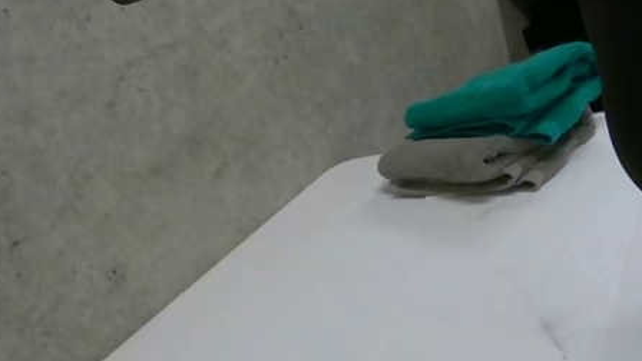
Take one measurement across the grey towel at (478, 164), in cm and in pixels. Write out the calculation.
Physical size ~ 22.7 cm
Endpoints: (390, 180), (575, 147)
Size in the image = sqrt((575 - 390)**2 + (180 - 147)**2) = 188 px
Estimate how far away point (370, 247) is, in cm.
63.1
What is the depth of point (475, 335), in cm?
41.9
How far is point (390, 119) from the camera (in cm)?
117.7
